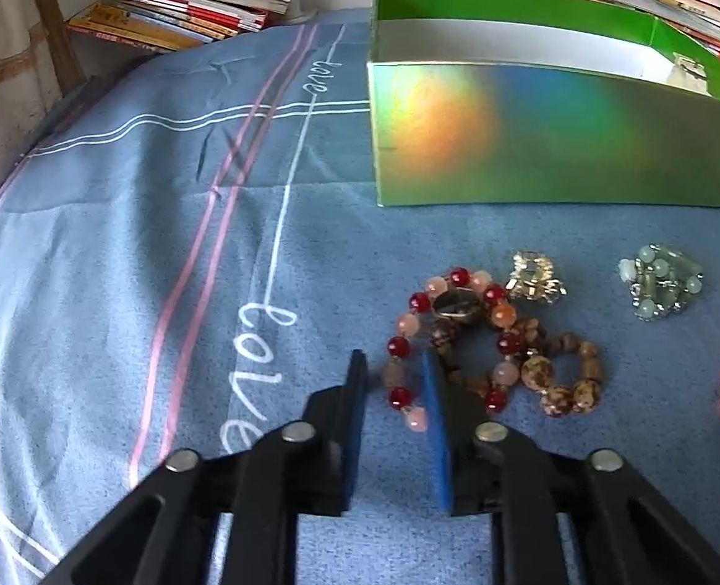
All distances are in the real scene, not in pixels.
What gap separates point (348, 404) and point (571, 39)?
1.160 ft

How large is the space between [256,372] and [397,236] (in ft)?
0.279

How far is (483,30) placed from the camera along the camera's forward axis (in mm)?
257

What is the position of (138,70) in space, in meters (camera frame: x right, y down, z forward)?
(-0.310, -0.290, 0.388)

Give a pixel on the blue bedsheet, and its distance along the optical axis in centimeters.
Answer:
(114, 255), 18.4 centimeters

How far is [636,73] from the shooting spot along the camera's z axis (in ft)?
0.838

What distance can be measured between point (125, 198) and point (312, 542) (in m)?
0.222

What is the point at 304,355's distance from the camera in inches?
5.57

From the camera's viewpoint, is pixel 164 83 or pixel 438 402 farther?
pixel 164 83

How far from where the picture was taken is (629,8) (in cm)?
23.1

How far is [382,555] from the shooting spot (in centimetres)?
9.7

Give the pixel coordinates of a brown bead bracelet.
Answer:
(562, 379)

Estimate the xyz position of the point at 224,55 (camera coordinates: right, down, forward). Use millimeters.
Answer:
(-159, -261, 350)

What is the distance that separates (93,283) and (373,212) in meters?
0.162

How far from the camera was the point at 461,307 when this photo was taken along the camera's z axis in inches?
5.23

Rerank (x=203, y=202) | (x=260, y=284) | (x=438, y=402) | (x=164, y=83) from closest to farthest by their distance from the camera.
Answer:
1. (x=438, y=402)
2. (x=260, y=284)
3. (x=203, y=202)
4. (x=164, y=83)

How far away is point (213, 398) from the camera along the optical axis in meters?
0.133

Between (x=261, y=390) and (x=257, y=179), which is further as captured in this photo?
(x=257, y=179)

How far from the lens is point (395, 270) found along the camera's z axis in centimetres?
15.9
